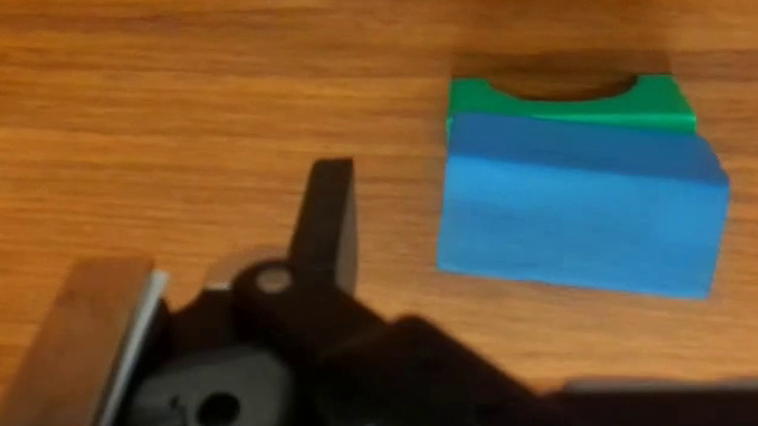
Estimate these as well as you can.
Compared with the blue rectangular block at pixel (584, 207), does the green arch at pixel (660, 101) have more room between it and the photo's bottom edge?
yes
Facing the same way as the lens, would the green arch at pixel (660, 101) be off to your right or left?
right
